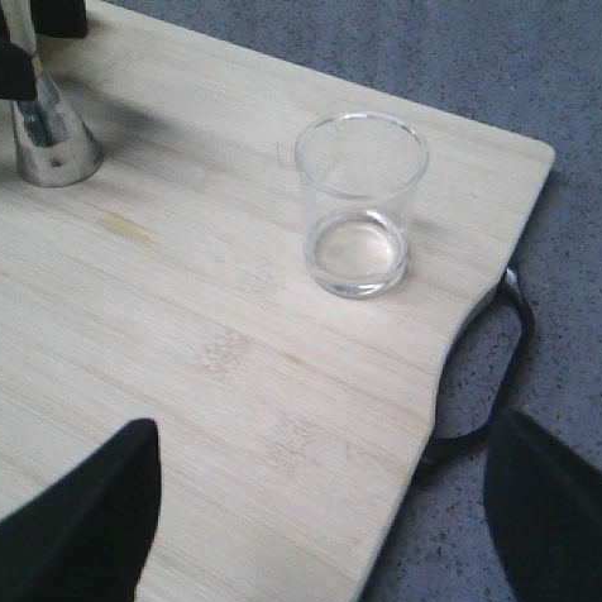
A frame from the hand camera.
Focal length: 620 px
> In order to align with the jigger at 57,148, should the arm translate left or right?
Left.
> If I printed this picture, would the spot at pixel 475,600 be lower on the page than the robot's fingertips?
Yes.
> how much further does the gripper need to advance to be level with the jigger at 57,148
About 19.3 cm.
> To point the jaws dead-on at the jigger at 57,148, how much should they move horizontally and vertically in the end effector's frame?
Left: 12.3 cm / up: 3.1 cm.
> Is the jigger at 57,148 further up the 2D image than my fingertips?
Yes.
